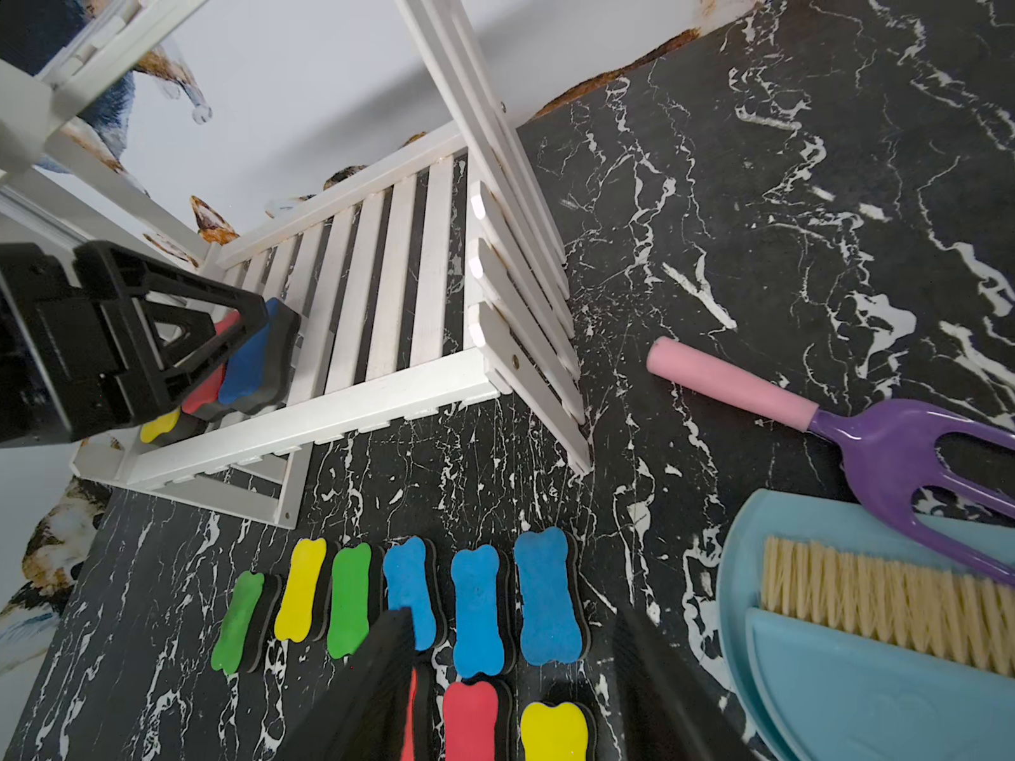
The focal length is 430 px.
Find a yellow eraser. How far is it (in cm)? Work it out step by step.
Location: (552, 726)
Edges: (520, 732), (589, 732)
Size in pixels = 589 − 520 = 69 px
True size ≈ 3.9 cm
Distance from the camera = focal length × true size / size in pixels = 430 × 3.9 / 69 = 24.3 cm
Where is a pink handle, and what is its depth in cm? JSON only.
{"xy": [679, 363], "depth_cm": 28.6}
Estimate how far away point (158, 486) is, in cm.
29.4
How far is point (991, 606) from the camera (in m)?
0.190
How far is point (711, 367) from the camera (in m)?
0.276
